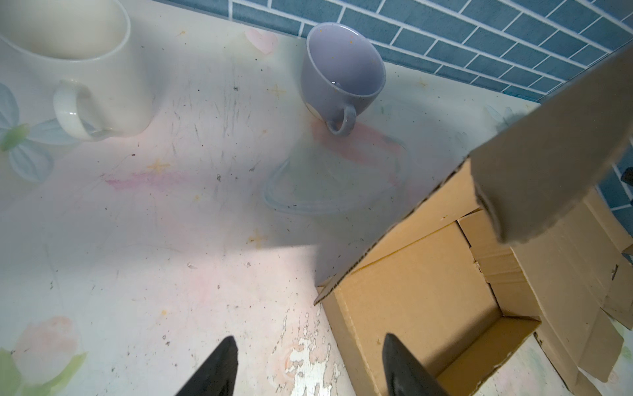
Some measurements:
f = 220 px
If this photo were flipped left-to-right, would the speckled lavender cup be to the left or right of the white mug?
Left.
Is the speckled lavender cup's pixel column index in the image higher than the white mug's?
Yes.
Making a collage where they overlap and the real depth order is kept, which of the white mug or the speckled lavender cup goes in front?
The white mug.
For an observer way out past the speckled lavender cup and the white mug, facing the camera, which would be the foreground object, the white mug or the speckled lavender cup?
The speckled lavender cup.
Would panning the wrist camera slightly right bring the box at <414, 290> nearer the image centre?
Yes.
